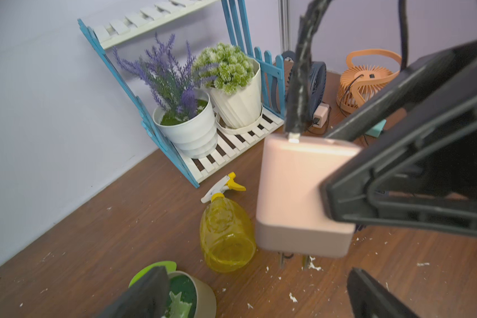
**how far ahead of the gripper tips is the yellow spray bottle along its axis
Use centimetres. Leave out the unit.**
16

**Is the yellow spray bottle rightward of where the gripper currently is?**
No.

